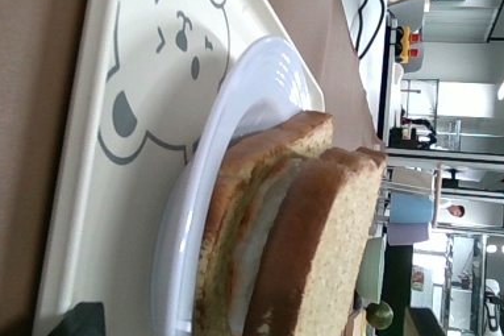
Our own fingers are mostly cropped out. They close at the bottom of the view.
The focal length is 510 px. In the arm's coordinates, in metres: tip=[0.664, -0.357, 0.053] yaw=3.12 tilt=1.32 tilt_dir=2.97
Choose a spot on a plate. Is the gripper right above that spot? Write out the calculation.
Plate: pixel (194, 253)
Where the gripper would land: (193, 325)
Error right in the image ≈ 0.000 m
Error up in the image ≈ 0.026 m
Image right, in the arm's axes = (cos(yaw), sin(yaw)) = (cos(3.12), sin(3.12)) = (-1.000, 0.022)
Image up, in the arm's axes = (-sin(yaw), cos(yaw)) = (-0.022, -1.000)
Move = error right × image right + error up × image up = 0.000 × (-1.000, 0.022) + 0.026 × (-0.022, -1.000) = (-0.001, -0.026) m
New position = tip + move = (0.664, -0.357) + (-0.001, -0.026) = (0.663, -0.383) m
Length of the move = √((-0.001)² + (-0.026)²) = 0.026 m
Lined up (within 0.02 m)? 0.026 ≥ 0.02, so no
